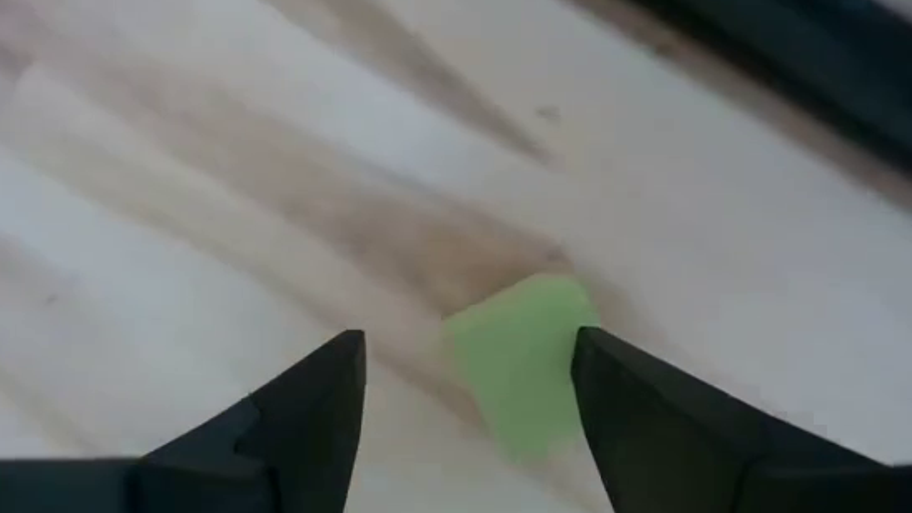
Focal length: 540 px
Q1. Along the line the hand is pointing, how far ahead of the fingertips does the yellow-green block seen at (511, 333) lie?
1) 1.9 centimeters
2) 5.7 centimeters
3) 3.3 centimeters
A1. 1)

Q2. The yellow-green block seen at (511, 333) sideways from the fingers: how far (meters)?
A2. 0.011 meters to the right

